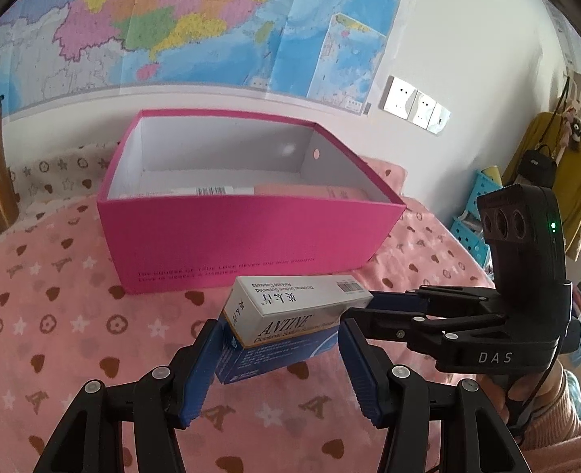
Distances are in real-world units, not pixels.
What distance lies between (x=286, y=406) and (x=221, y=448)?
0.06m

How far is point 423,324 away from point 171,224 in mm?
175

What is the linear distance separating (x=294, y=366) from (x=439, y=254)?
14.30 inches

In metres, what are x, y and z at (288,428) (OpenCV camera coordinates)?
(0.000, 0.142, 0.145)

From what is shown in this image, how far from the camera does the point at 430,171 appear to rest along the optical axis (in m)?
0.65

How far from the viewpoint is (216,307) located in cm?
21.5

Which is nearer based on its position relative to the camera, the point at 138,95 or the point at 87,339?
the point at 87,339

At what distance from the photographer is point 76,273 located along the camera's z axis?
0.18 meters

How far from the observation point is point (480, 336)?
0.310 ft

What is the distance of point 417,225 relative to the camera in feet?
1.53

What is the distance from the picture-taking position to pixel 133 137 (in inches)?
9.94

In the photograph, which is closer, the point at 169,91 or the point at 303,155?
the point at 169,91

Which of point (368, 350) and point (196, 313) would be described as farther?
point (196, 313)

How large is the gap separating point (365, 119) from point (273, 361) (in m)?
0.50

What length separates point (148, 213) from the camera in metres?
0.15

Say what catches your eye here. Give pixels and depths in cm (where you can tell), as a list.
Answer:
- open pink box (240,238): 20.1 cm
- blue basket (473,217): 78.6 cm
- flat pink pack (309,189): 28.1 cm
- white carton (208,190)

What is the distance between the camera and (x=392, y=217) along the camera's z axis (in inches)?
10.17

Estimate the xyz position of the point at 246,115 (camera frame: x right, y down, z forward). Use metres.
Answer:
(-0.066, -0.191, 0.352)
